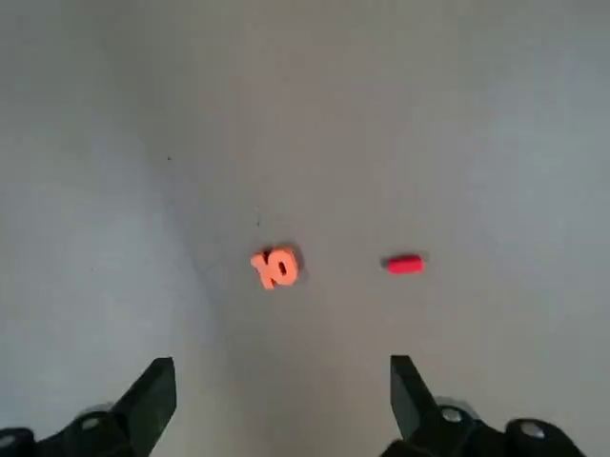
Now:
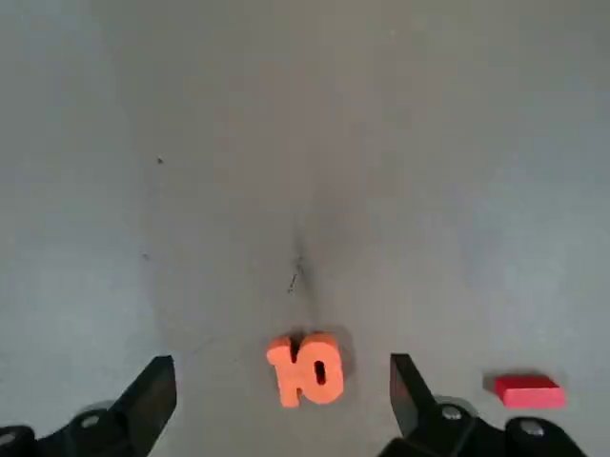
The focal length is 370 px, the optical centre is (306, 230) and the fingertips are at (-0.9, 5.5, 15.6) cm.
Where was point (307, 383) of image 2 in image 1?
[276, 275]
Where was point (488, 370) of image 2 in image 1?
[382, 256]
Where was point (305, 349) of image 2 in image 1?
[272, 256]
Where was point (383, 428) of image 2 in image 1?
[325, 296]
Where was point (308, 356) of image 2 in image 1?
[274, 260]
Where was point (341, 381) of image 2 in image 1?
[295, 271]
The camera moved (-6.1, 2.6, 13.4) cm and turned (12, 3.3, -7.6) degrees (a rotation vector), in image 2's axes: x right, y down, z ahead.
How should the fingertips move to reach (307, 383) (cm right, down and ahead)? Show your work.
In image 1: (276, 275)
Lens distortion: small
Without the rotation = (276, 275) rotated by (-12, -3.3, 7.6) degrees = (241, 351)
Parallax in x = 241 − 307 = -66 px
Pixels from centre = 241 − 306 = -65 px
Depth = (focal length × move right − pixels from centre × move ahead) ÷ parallax = (370 × (-6.1) − (-65) × 13.4) ÷ (-66) = (-2257 − (-871)) ÷ (-66) = -1386 ÷ (-66) = 21.0 cm
Right of the camera = (x − centre x) × depth ÷ focal length = (307 − 306) × 21.0 ÷ 370 = 0.1 cm
Down from the camera = (y − centre y) × depth ÷ focal length = (383 − 230) × 21.0 ÷ 370 = 8.7 cm
Offset = (right, down, depth) − fingertips = (0.1, 8.7, 21.0) − (-0.9, 5.5, 15.6) = (1.0, 3.2, 5.4) cm
Would the fingertips close on that exact spot? no
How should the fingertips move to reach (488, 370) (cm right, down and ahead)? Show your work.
In image 1: (382, 256)
Lens distortion: small
Without the rotation = (382, 256) rotated by (-12, -3.3, 7.6) degrees = (353, 344)
Parallax in x = 353 − 488 = -135 px
Pixels from centre = 353 − 306 = 47 px
Depth = (focal length × move right − pixels from centre × move ahead) ÷ parallax = (370 × (-6.1) − 47 × 13.4) ÷ (-135) = (-2257 − 629.8) ÷ (-135) = -2886.8 ÷ (-135) = 21.4 cm
Right of the camera = (x − centre x) × depth ÷ focal length = (488 − 306) × 21.4 ÷ 370 = 10.5 cm
Down from the camera = (y − centre y) × depth ÷ focal length = (370 − 230) × 21.4 ÷ 370 = 8.1 cm
Offset = (right, down, depth) − fingertips = (10.5, 8.1, 21.4) − (-0.9, 5.5, 15.6) = (11.4, 2.6, 5.8) cm
Would the fingertips close on that exact spot? no
